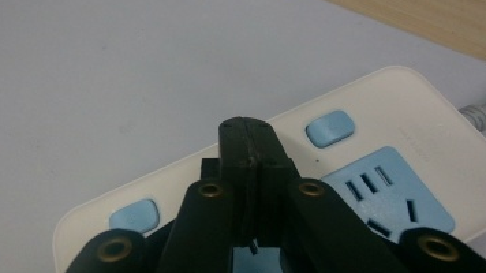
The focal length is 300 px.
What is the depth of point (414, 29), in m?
0.20
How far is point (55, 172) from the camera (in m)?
0.16
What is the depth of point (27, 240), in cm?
14.0
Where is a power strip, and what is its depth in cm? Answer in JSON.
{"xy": [378, 138], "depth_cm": 11.6}
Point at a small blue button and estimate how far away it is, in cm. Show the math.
Pixel: (331, 128)
Opposite edges: (310, 138), (349, 119)
Span in pixels = sqrt((349 - 310)^2 + (138 - 119)^2) = 43 px
Actual span ≈ 1.8 cm
Depth = focal length * actual span / span in pixels = 300 * 1.8 / 43 = 12.6 cm
